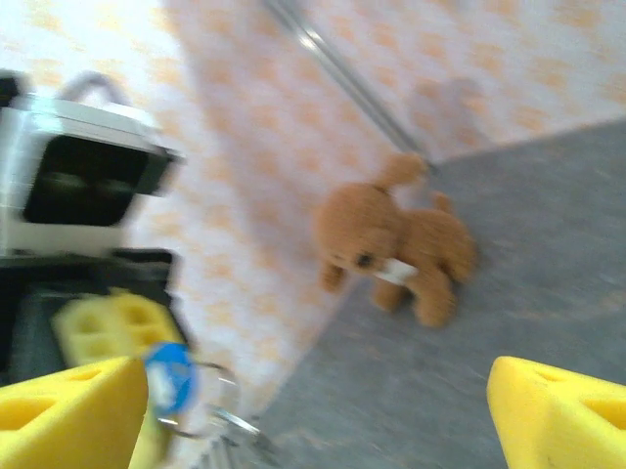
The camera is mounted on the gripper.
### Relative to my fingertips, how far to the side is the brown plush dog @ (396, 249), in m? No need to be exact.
Looks like 0.10 meters to the right.

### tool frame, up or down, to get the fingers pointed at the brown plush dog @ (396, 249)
It's down in the gripper's frame.

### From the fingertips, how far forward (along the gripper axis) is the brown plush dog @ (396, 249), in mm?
Around 357 millimeters to go.

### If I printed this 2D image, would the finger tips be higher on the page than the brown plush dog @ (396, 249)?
No.

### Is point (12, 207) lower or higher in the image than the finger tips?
In the image, point (12, 207) appears higher than the finger tips.

